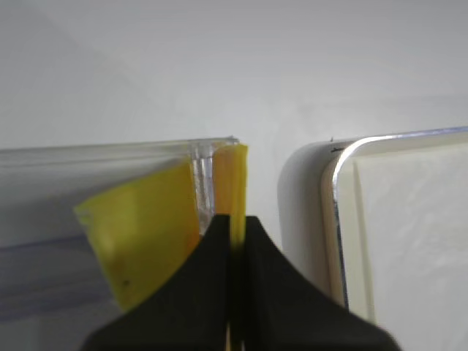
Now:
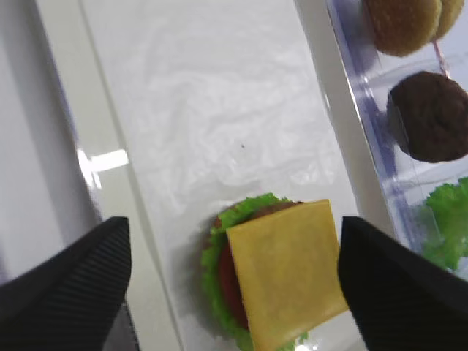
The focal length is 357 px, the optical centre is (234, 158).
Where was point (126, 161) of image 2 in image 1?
out of view
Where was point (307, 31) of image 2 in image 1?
out of view
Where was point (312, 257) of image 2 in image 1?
out of view
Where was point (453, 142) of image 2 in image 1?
out of view
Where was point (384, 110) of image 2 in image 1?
out of view
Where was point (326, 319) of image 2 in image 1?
out of view
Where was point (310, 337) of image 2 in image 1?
out of view
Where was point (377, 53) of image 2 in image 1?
out of view
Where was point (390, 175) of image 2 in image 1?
out of view
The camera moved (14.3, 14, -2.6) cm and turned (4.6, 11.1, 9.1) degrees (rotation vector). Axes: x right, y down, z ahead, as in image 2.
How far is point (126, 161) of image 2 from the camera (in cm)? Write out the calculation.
Same point in image 1: out of view, so can't triangulate
Estimated depth ≈ 25.7 cm
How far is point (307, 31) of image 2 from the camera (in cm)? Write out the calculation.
Same point in image 1: out of view, so can't triangulate
Estimated depth ≈ 35.6 cm
